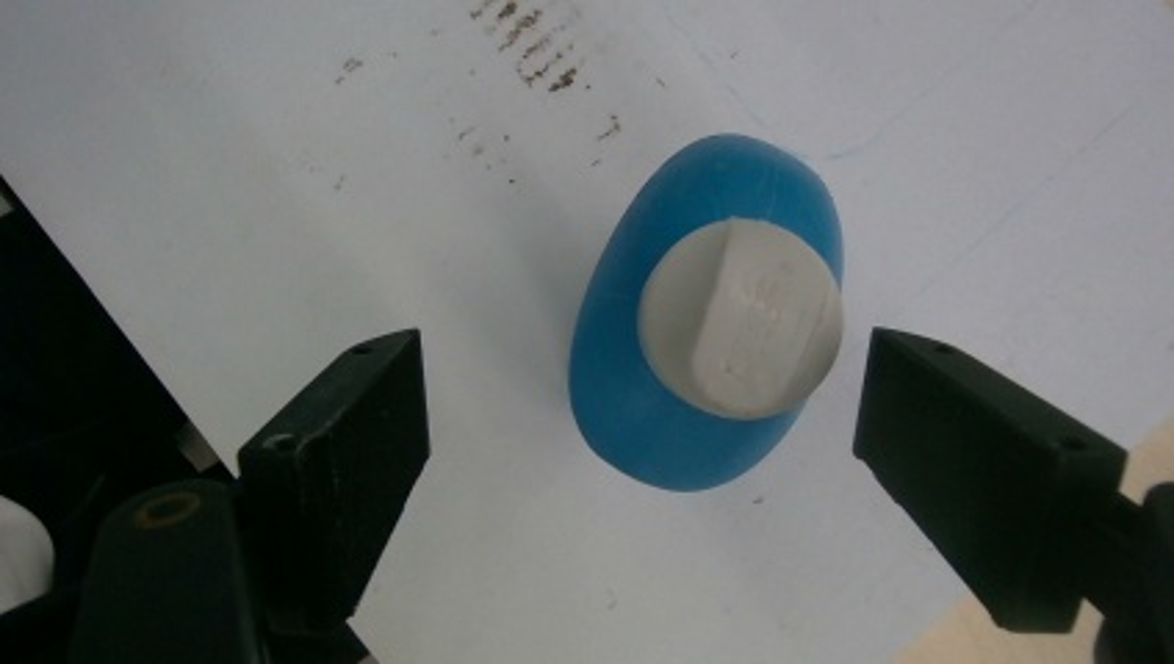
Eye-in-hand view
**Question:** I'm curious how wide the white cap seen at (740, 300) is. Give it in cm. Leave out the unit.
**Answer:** 3.2

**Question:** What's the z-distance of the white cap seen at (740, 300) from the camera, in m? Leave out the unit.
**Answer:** 0.094

